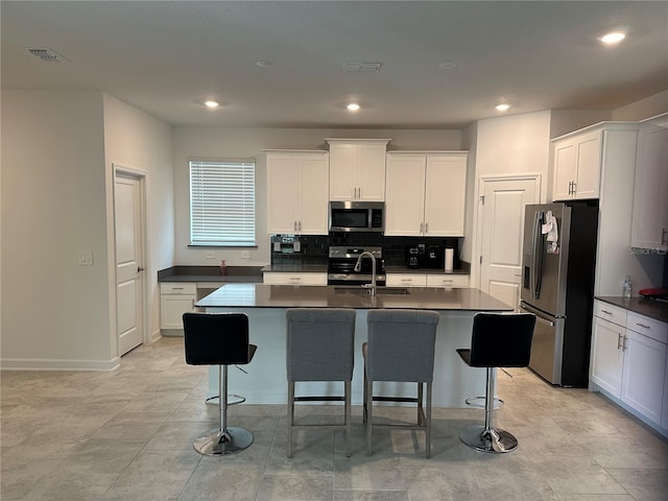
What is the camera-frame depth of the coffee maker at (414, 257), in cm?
579.3
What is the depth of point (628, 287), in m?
3.74
